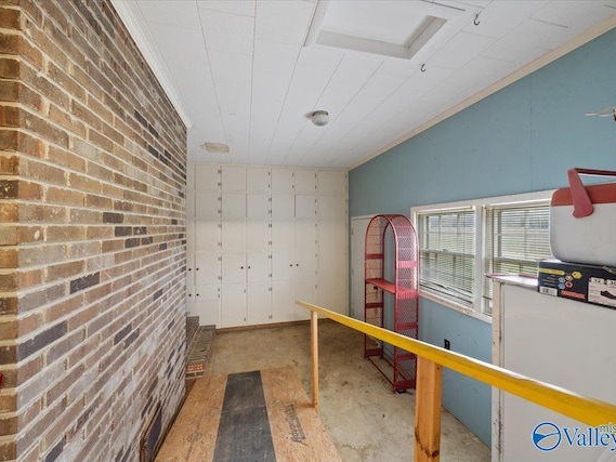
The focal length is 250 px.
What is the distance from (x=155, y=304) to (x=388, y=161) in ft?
11.0

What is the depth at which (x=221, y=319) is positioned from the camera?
4.50 meters

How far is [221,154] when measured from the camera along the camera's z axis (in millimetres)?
3916

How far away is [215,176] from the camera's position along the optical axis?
449 centimetres

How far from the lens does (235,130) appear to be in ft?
9.74

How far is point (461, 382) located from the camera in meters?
2.48

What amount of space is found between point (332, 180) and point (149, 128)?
12.3ft

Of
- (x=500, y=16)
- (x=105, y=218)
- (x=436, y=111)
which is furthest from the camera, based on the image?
(x=436, y=111)

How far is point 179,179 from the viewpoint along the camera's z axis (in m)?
2.43

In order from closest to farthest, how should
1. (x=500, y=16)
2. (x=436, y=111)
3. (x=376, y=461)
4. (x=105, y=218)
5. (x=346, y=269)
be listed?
(x=105, y=218) < (x=500, y=16) < (x=376, y=461) < (x=436, y=111) < (x=346, y=269)

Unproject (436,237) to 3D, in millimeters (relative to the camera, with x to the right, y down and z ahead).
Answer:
(1496, 76, 3010)

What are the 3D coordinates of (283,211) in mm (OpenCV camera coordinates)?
(-501, -378, 4846)

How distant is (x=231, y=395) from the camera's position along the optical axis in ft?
7.67

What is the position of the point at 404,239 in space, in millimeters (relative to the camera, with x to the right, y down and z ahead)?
(1216, 110, 3259)

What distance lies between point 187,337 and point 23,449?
11.1 ft

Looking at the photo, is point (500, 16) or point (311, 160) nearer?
point (500, 16)

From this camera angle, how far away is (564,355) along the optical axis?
1.11 meters

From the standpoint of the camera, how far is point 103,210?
3.73ft

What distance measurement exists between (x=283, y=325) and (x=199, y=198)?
112 inches

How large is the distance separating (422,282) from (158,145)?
10.3ft

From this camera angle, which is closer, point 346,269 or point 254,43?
point 254,43

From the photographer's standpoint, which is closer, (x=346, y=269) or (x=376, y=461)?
(x=376, y=461)

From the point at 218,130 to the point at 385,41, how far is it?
6.76 feet
